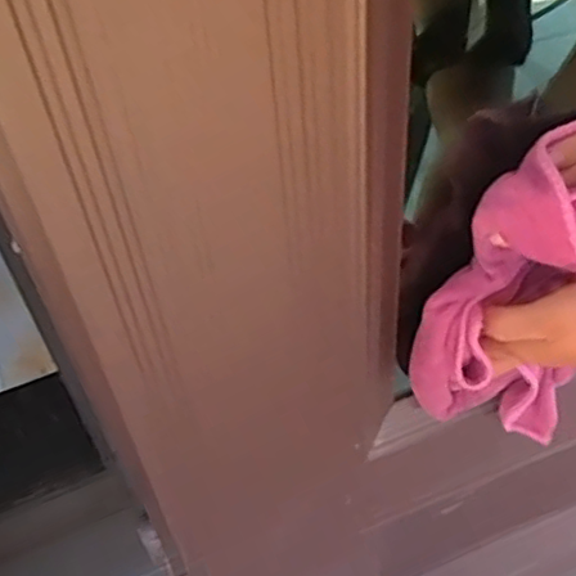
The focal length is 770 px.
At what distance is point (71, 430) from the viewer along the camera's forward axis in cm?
109.4

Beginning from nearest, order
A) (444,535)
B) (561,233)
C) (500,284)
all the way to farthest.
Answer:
(561,233) < (500,284) < (444,535)

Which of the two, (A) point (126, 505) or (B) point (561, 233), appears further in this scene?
(A) point (126, 505)

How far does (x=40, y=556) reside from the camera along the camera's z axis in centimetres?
94.7

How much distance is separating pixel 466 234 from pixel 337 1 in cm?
17.5

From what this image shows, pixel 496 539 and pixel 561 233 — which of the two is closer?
pixel 561 233

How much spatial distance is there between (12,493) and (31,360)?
25.3 cm

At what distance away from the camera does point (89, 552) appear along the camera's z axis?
37.04 inches

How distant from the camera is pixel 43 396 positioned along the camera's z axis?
1.163 meters

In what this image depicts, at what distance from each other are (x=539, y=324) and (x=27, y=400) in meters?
0.959

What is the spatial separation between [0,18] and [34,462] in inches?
31.68

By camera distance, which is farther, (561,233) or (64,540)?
(64,540)

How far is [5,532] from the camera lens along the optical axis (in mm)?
983

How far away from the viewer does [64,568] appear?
0.928m

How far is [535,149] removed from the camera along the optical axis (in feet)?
1.143

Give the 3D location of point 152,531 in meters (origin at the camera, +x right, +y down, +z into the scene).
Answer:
(-0.107, 0.193, 0.609)

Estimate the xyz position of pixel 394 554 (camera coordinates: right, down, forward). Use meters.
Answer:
(0.104, 0.262, 0.740)

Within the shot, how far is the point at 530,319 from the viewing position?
1.189 ft

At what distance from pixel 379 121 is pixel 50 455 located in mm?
902

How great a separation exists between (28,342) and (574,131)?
1.048m

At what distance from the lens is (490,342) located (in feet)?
1.239

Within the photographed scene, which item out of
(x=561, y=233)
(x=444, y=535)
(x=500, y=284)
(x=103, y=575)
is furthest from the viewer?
(x=103, y=575)

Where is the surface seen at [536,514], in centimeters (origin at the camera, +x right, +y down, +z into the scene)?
(25.4, 23.2, 76.4)
